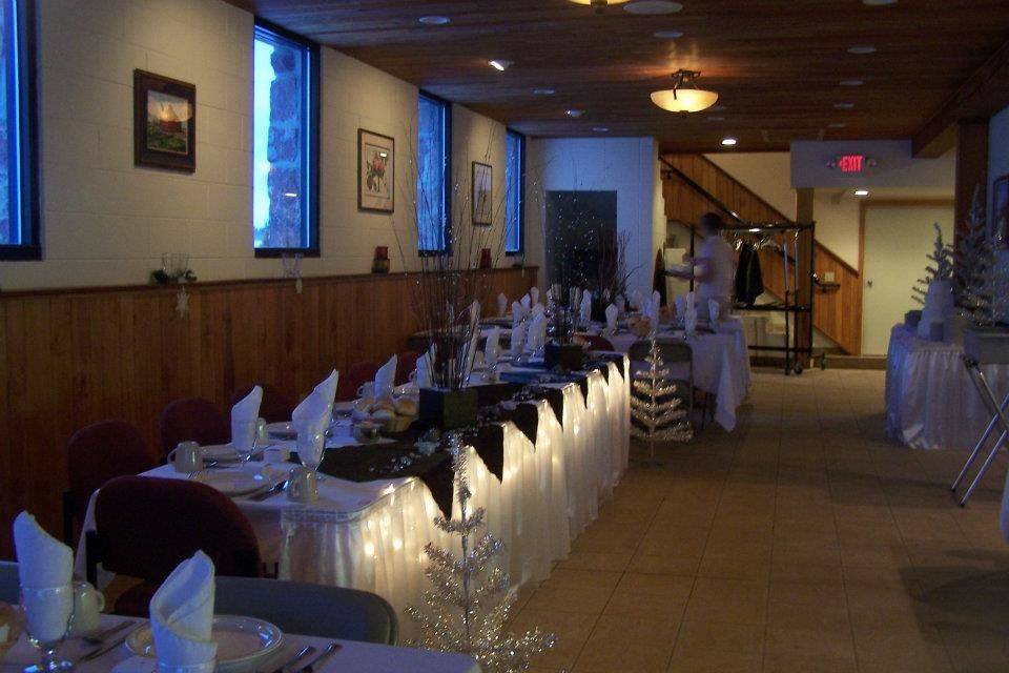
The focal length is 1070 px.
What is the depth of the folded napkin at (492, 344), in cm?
564.8
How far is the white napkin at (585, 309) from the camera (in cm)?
870.3
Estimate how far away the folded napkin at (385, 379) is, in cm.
445.7
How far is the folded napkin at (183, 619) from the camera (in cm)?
142.1
